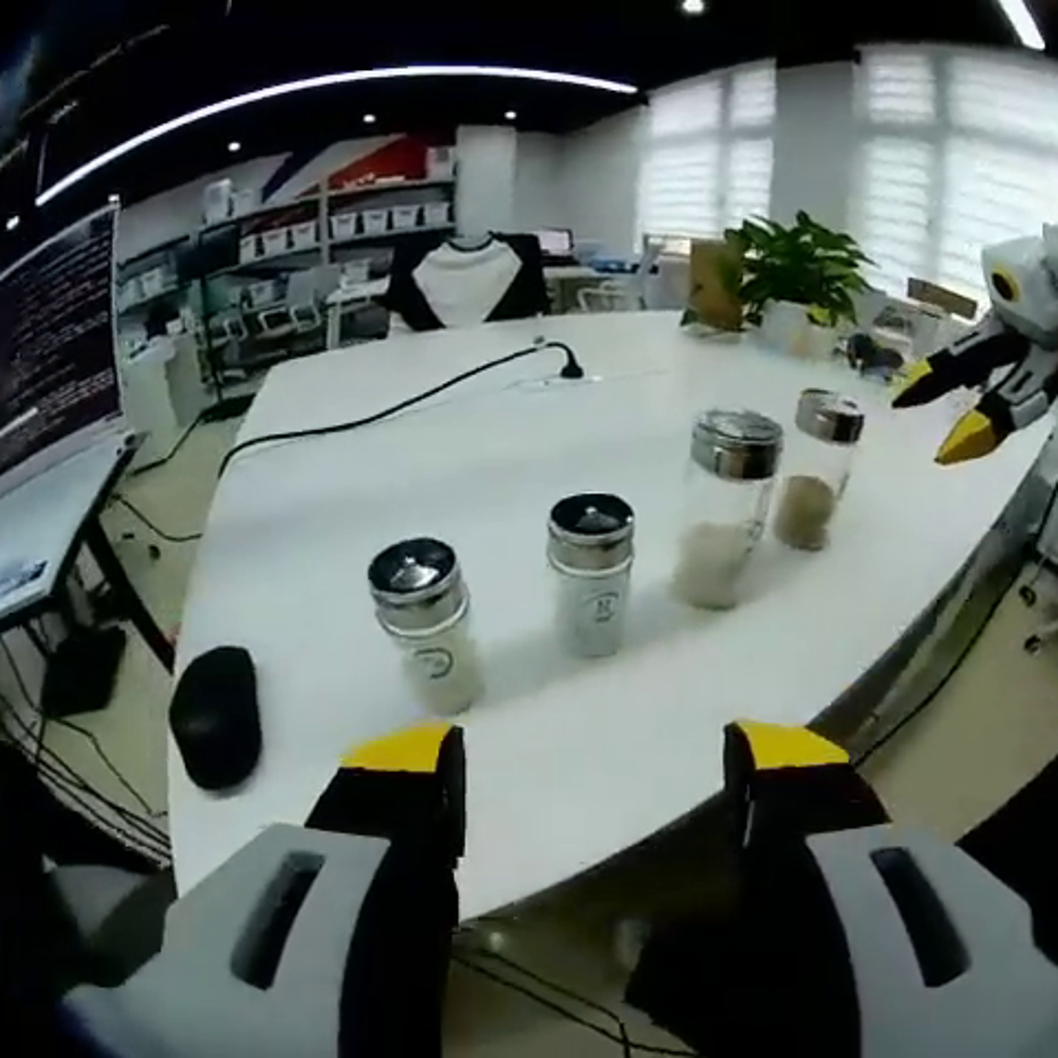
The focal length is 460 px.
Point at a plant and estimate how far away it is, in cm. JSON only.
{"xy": [807, 263], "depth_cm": 87.3}
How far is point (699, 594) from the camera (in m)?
0.30
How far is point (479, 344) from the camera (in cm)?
92.6
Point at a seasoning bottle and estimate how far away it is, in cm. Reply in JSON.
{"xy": [732, 461], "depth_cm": 24.3}
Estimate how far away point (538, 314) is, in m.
1.23
